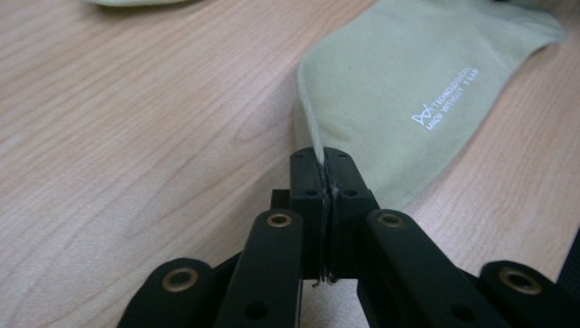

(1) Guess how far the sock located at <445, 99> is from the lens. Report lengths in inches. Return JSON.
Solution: {"estimate_in": 5.0}
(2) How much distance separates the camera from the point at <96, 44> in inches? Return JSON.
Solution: {"estimate_in": 5.0}
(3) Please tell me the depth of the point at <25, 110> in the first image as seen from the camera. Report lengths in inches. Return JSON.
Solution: {"estimate_in": 4.4}
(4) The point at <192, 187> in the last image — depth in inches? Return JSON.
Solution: {"estimate_in": 4.3}
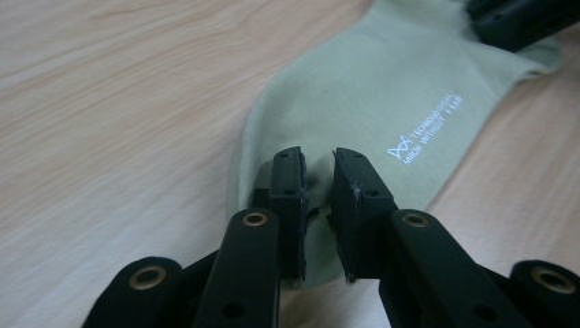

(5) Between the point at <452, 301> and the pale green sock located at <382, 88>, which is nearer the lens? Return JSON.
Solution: {"estimate": "point at <452, 301>"}
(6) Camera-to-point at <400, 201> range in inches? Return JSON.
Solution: {"estimate_in": 4.0}
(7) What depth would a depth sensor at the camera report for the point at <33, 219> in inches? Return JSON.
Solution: {"estimate_in": 4.1}
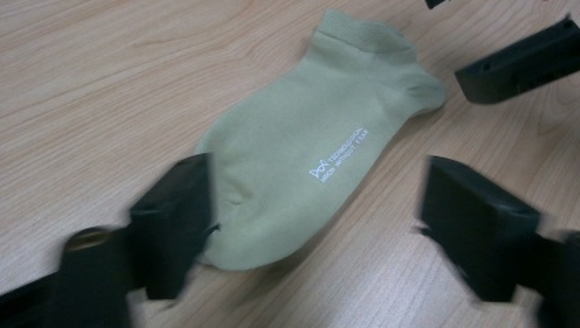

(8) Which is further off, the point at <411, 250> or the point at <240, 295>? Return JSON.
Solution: {"estimate": "point at <411, 250>"}
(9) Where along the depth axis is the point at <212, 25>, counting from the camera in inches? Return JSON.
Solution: {"estimate_in": 8.2}
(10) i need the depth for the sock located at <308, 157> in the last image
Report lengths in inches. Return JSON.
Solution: {"estimate_in": 6.7}
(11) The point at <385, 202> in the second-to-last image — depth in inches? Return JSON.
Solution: {"estimate_in": 2.8}
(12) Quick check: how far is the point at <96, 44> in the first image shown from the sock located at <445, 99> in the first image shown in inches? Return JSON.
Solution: {"estimate_in": 5.9}
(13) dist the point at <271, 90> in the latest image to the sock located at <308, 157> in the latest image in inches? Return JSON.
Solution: {"estimate_in": 1.9}
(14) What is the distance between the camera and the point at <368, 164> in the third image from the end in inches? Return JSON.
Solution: {"estimate_in": 4.1}
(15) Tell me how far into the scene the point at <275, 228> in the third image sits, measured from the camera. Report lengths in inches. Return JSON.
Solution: {"estimate_in": 5.9}
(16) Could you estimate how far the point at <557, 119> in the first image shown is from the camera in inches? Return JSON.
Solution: {"estimate_in": 5.7}
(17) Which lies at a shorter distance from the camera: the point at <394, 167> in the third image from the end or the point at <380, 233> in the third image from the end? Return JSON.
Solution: {"estimate": "point at <380, 233> in the third image from the end"}
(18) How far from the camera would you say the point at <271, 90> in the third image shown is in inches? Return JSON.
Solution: {"estimate_in": 7.1}
